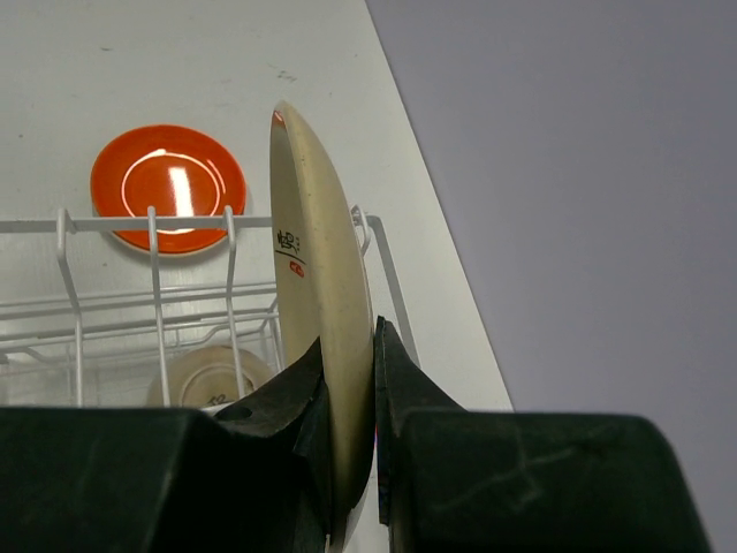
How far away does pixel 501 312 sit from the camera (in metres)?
0.56

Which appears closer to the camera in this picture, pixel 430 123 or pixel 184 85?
pixel 184 85

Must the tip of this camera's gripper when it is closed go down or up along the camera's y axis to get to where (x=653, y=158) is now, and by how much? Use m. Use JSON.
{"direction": "up", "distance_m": 0.115}

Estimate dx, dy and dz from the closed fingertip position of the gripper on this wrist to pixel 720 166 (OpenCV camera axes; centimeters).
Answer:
(25.9, -9.8, 18.2)

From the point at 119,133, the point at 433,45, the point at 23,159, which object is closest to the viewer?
the point at 23,159

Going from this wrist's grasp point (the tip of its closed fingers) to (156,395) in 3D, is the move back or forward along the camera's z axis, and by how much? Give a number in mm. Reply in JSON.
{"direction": "forward", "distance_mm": 193}

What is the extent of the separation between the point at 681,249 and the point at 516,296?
0.20m

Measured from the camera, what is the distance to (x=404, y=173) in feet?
2.11

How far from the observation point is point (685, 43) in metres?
0.34

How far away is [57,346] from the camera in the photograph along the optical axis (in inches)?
16.06

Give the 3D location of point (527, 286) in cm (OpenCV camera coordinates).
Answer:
(17.2, 1.3, 51.8)

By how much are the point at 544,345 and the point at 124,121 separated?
1.769ft

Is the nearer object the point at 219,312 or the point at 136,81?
the point at 219,312

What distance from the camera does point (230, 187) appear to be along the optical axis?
1.690 ft

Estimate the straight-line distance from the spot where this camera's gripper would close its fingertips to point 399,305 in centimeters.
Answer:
14.5

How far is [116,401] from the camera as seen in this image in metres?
0.41

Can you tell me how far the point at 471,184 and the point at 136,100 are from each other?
0.42 meters

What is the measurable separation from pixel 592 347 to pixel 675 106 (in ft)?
0.75

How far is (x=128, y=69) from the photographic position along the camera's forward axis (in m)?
0.54

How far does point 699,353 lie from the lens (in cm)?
36.1

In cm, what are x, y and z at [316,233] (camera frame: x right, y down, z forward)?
(-1.5, -1.0, 10.8)

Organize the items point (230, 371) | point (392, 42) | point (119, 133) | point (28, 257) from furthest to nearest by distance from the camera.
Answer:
point (392, 42), point (119, 133), point (28, 257), point (230, 371)

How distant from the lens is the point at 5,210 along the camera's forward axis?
0.43 metres

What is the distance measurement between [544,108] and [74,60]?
20.87 inches

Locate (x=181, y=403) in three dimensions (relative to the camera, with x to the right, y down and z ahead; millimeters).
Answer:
(-145, 95, 332)

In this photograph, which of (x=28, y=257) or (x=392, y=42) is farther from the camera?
(x=392, y=42)

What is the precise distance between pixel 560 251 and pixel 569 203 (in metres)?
0.05
